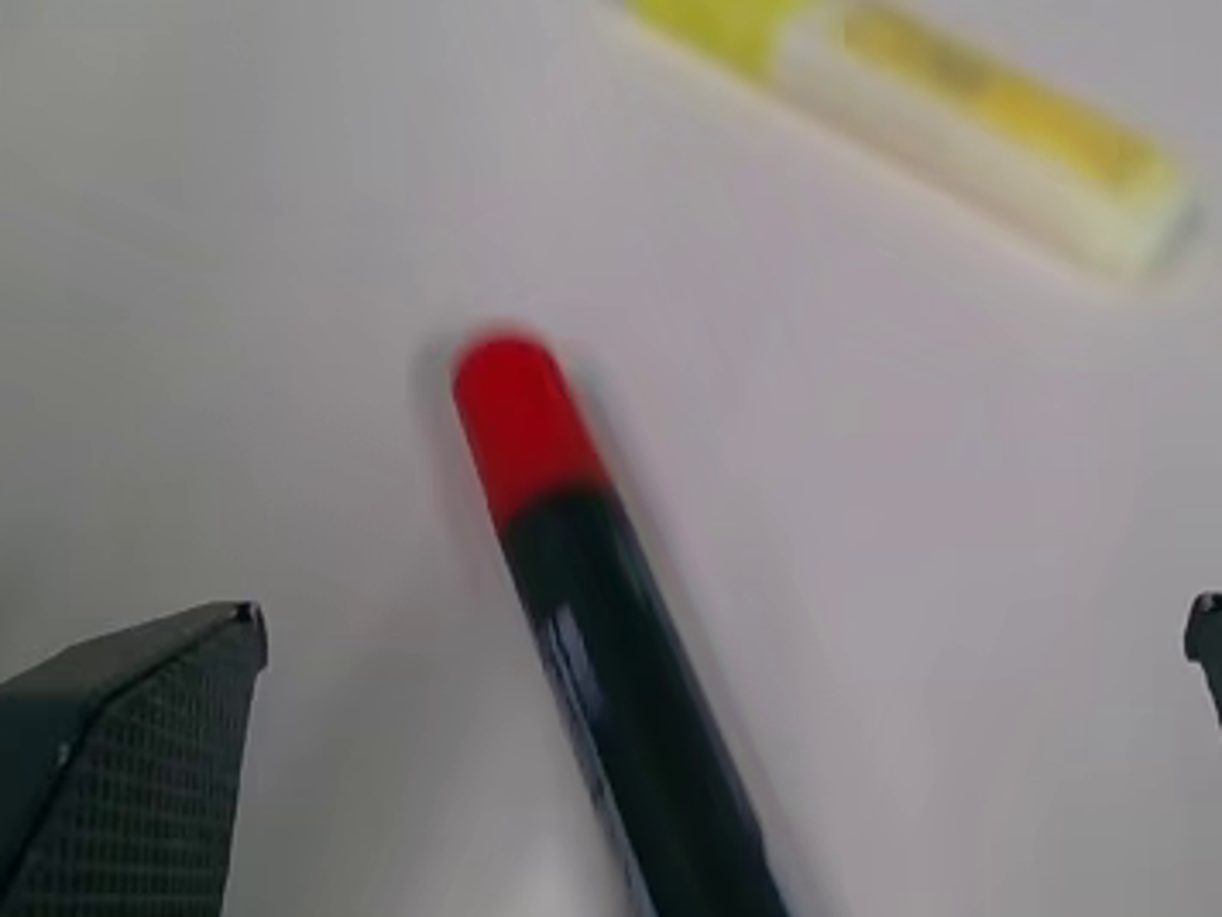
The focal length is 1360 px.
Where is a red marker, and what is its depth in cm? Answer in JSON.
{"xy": [657, 819], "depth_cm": 16.7}
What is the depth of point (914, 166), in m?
0.256
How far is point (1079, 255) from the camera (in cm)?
24.7
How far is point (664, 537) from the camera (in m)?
0.211
